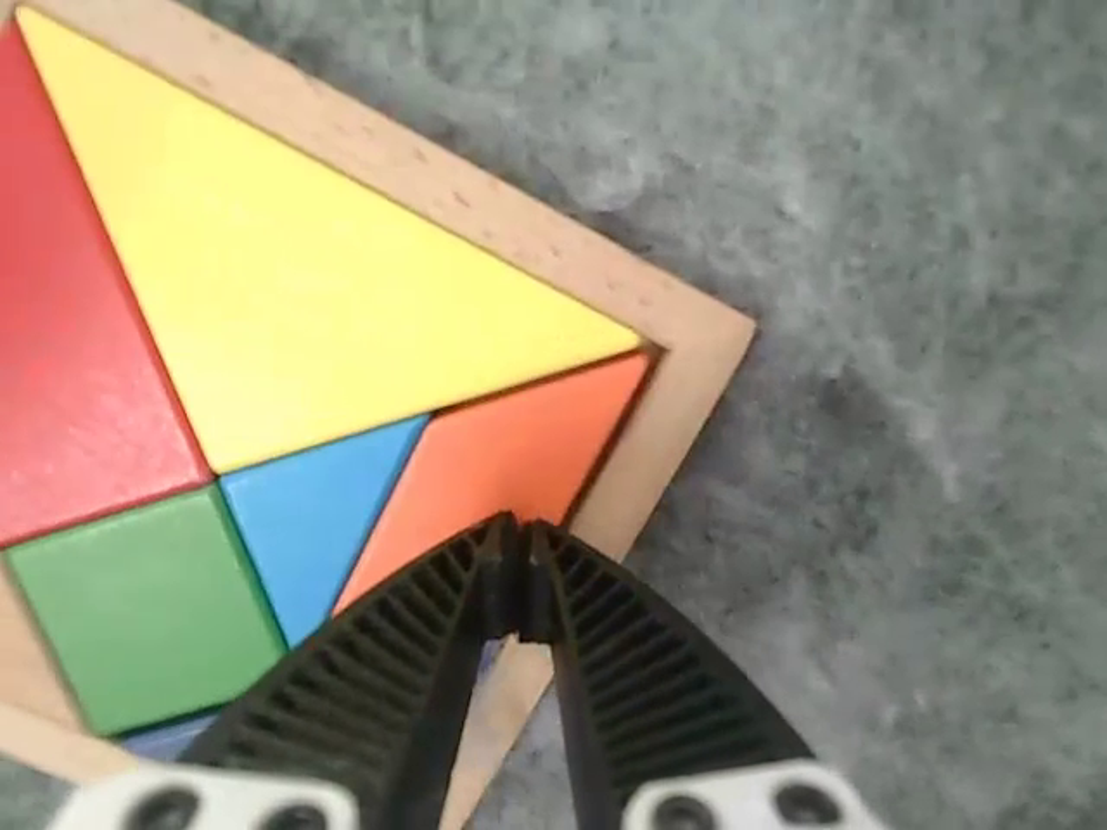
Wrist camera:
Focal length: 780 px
1. How far does the camera sit from the green square, in centimetres? Just the number.
13.4
2. How wide must the gripper open to fit around the green square, in centimetres? Just the number.
3.9
3. What's the spatial distance between the yellow triangle at (310, 293) and the square wooden tray at (684, 405), in centimetres? Just the number.
6.1
